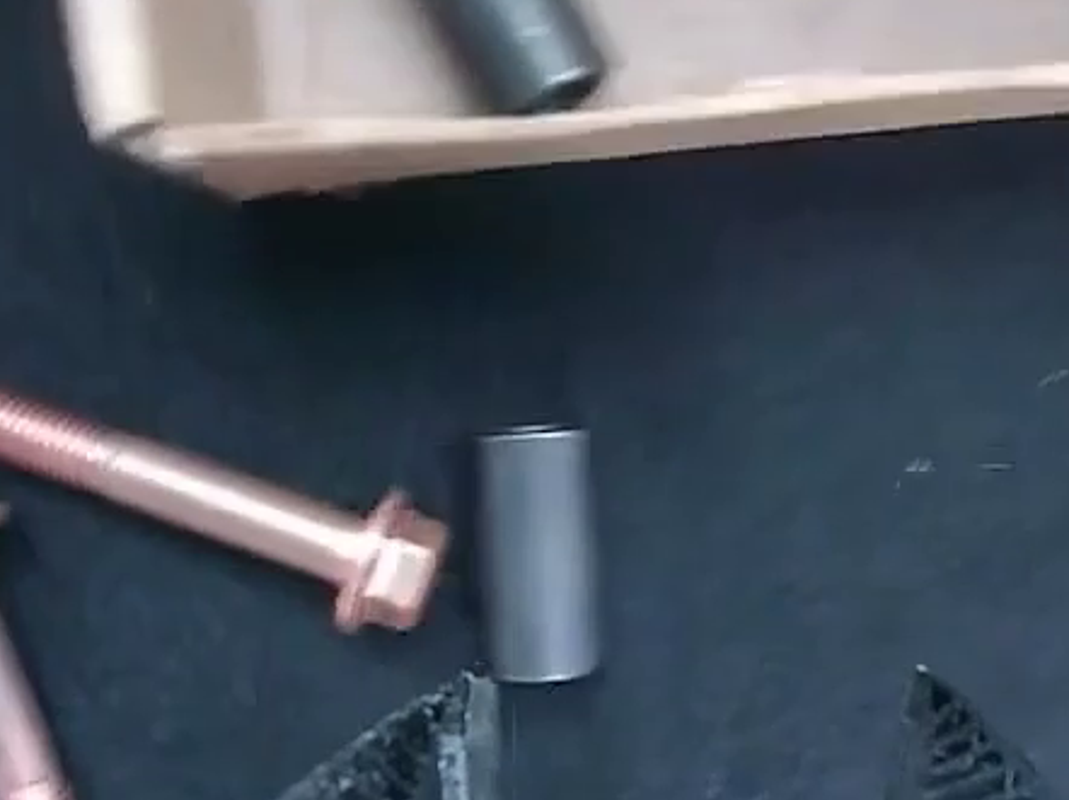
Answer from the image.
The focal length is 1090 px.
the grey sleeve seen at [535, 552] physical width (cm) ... 1.7
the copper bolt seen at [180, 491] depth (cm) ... 15.2
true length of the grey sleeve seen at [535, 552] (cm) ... 3.7
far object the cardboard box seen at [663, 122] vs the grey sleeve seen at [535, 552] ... grey sleeve
